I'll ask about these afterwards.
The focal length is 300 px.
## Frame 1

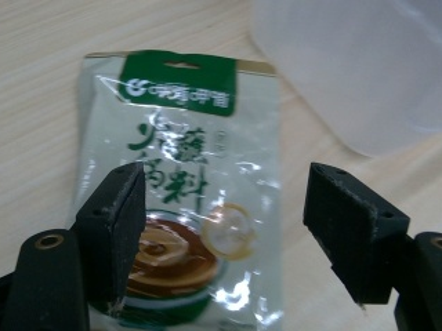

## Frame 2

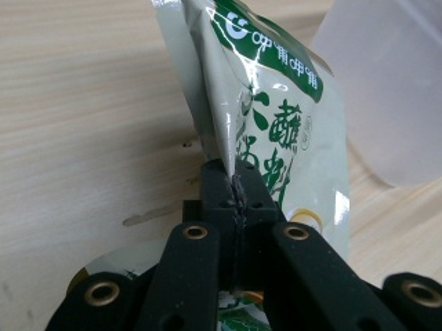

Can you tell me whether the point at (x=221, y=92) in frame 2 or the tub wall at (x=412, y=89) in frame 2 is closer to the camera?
point at (x=221, y=92) in frame 2

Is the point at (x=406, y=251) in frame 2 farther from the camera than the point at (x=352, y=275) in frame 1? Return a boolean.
True

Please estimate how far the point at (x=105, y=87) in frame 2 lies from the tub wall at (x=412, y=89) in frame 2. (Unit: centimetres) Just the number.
18.9

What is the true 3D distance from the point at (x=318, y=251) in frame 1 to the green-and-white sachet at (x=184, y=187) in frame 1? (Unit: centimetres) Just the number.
8.1

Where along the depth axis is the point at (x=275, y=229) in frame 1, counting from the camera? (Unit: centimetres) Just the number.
16.8

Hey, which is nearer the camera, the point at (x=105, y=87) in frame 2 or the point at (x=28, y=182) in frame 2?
point at (x=28, y=182) in frame 2

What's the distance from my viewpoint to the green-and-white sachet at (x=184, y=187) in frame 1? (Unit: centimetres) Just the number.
16.2

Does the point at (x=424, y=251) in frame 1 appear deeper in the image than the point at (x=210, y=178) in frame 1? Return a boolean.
False

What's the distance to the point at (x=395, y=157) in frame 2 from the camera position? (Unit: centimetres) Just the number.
20.9

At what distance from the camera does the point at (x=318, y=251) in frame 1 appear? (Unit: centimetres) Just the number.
16.7

